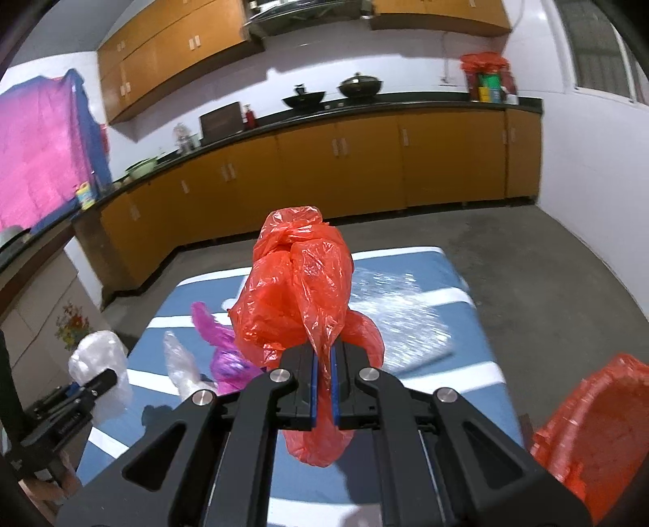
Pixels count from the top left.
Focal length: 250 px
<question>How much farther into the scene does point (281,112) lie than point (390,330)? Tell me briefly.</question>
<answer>Point (281,112) sits 149.1 cm further back.</answer>
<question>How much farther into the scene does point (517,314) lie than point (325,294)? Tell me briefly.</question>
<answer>Point (517,314) sits 67.6 cm further back.</answer>
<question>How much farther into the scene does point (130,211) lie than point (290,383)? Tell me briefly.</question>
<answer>Point (130,211) sits 133.2 cm further back.</answer>
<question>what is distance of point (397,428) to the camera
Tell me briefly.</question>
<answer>I'd estimate 5.4 cm.</answer>
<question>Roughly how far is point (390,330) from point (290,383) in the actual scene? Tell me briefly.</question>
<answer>Roughly 22.7 cm in a straight line.</answer>
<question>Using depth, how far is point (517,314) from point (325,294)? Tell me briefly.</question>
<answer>Somewhere around 106.5 cm.</answer>
